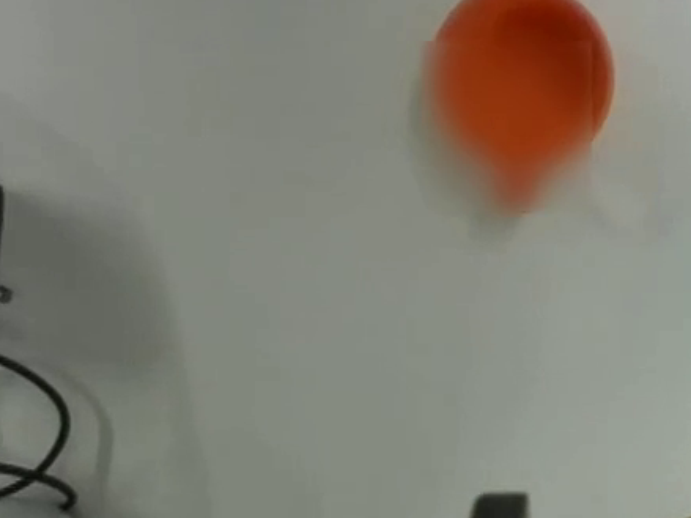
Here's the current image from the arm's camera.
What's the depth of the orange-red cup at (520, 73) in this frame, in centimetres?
36.9 cm, roughly.

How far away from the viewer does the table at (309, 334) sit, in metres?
Close to 0.457 m.

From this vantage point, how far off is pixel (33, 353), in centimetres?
About 49.6 cm.

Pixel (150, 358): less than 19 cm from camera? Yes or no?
no

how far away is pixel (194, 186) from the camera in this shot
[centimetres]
Approximately 45.3 cm.

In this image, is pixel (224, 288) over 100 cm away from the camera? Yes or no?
no

